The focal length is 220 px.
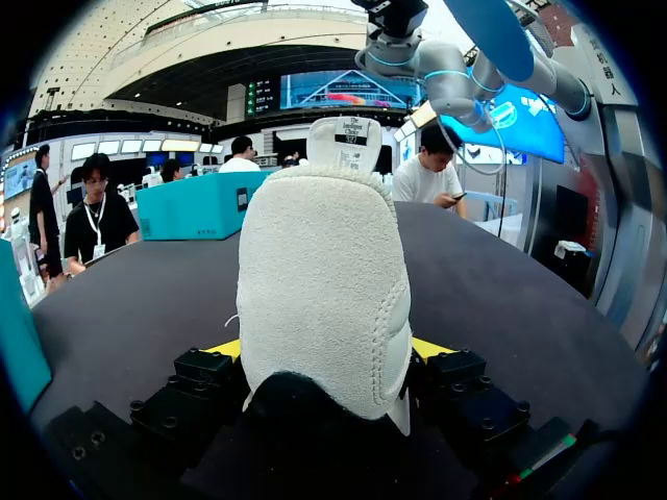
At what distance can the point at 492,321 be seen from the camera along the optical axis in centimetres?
16.6

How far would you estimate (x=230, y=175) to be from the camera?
422mm

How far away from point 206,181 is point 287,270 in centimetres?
41.8

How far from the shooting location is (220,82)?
4.504 m

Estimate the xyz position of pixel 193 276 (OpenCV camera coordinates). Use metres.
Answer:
(-0.191, 0.030, 0.262)

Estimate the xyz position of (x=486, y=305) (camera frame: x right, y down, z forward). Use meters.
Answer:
(0.168, 0.055, 0.192)

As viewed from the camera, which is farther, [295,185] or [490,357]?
[490,357]

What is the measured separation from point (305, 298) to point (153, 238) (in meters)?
0.595

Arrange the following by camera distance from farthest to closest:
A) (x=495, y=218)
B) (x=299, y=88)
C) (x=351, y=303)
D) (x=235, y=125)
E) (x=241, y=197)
(x=235, y=125) → (x=299, y=88) → (x=495, y=218) → (x=241, y=197) → (x=351, y=303)

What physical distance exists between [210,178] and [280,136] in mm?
7085

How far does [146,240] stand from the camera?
0.442m

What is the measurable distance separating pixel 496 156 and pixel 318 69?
17.392 feet

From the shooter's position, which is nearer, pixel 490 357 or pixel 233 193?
pixel 490 357

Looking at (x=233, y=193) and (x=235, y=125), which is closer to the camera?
(x=233, y=193)

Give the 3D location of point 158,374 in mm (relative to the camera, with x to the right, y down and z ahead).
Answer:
(-128, 89, 108)

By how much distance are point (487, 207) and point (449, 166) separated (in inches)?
76.16

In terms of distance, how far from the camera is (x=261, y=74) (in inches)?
186.61

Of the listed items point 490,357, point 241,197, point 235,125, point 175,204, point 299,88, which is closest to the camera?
point 490,357

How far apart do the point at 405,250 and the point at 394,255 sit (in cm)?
30.9

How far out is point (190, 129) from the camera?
208.20 inches

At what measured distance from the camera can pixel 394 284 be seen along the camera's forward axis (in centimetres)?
6.5

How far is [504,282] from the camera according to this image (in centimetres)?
23.4

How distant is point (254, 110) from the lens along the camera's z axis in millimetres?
5577
